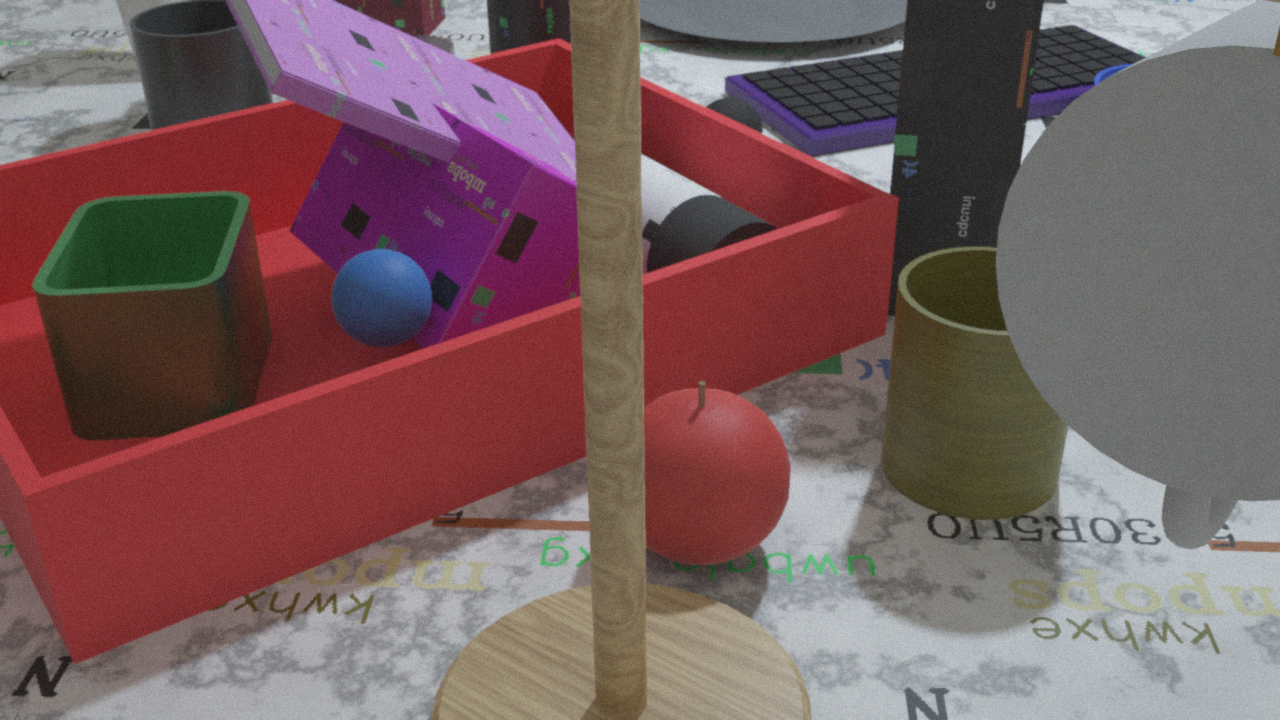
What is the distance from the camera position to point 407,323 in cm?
58.4

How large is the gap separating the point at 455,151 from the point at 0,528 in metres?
0.250

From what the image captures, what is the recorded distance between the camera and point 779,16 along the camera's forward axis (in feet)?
3.713

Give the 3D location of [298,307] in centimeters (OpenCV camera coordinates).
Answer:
(-17.8, -2.7, 71.5)

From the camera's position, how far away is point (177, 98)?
87.4 cm

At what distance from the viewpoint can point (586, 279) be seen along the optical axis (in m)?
0.369

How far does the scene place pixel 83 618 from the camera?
488mm

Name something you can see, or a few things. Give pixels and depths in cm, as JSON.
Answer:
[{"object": "mug", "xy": [194, 63], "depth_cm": 86.2}, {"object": "bin", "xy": [155, 331], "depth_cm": 58.6}]

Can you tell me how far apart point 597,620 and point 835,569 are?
13.7 centimetres

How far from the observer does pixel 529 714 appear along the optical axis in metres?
0.451

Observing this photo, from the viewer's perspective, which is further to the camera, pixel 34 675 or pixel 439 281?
pixel 439 281

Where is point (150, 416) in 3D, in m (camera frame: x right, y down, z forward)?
(-0.216, 0.025, 0.607)

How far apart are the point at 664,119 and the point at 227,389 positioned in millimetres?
301

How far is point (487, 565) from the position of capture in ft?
1.768

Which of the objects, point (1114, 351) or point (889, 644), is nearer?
point (1114, 351)

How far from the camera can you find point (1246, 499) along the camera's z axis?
10.88 inches

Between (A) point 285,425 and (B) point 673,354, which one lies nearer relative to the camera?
(A) point 285,425

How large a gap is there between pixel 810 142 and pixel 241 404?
0.421m
